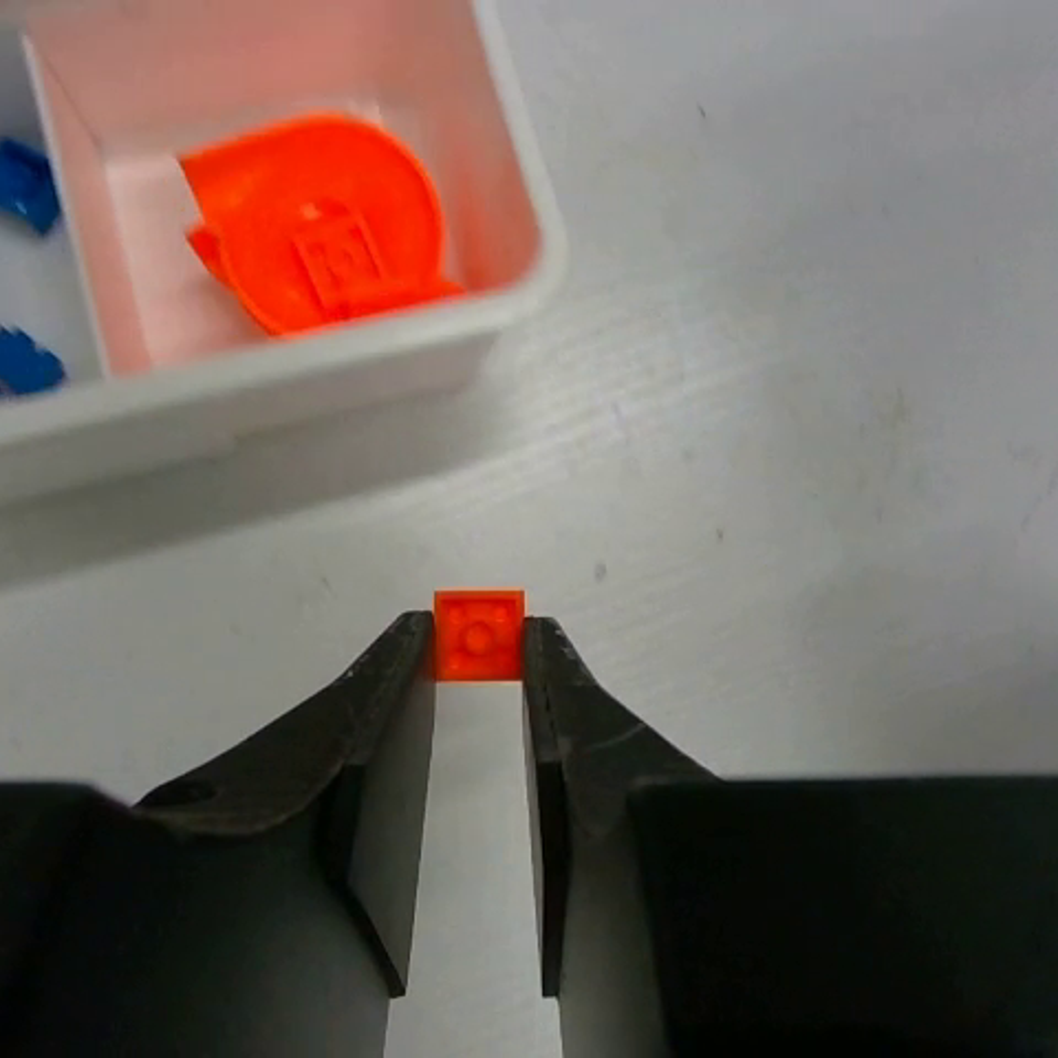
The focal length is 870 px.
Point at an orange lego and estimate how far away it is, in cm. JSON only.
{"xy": [479, 622], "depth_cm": 15.1}
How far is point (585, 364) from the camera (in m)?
0.223
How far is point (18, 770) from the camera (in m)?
0.197
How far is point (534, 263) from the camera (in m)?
0.160
